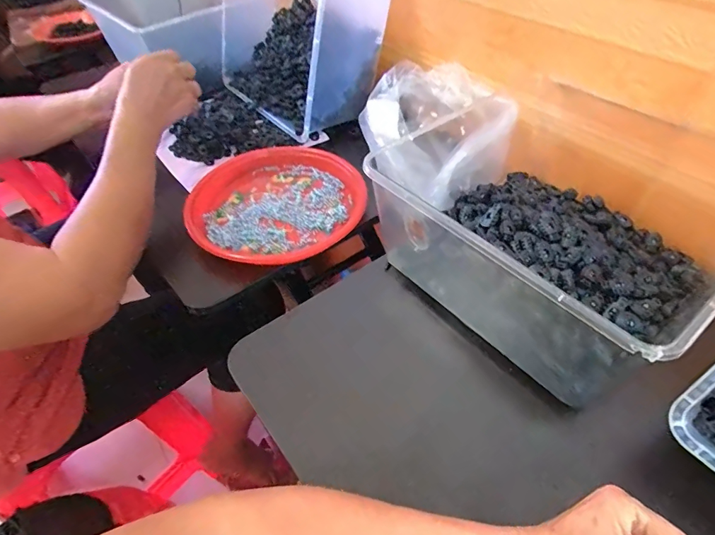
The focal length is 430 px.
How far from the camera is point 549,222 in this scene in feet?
1.487

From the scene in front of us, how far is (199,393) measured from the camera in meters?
1.052

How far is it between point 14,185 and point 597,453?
205.0cm

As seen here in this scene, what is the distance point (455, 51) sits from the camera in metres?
0.658

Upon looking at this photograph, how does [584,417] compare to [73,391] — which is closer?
[584,417]

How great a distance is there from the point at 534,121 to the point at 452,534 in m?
0.523

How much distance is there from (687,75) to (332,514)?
53.0 cm

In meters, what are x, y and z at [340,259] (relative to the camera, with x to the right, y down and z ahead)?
(-0.031, -0.015, 0.757)

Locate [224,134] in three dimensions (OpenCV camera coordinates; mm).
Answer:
(-221, -220, 713)

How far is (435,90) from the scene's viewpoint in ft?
2.151

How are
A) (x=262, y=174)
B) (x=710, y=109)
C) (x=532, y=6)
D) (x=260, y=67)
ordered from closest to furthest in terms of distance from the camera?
(x=710, y=109)
(x=532, y=6)
(x=262, y=174)
(x=260, y=67)

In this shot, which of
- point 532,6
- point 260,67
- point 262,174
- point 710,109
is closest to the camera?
point 710,109

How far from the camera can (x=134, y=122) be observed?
21.41 inches

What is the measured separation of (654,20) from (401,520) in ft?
1.700

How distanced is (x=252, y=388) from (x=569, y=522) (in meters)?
0.301

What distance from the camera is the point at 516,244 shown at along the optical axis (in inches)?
17.56

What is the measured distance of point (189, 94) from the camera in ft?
1.927

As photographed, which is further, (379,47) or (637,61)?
(379,47)

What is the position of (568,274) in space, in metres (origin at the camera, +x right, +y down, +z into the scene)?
(0.195, 0.007, 0.405)

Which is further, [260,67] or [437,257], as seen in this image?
[260,67]

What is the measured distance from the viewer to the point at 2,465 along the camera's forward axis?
54.9cm

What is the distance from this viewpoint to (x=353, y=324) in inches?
18.93

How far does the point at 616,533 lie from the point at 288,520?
0.695ft
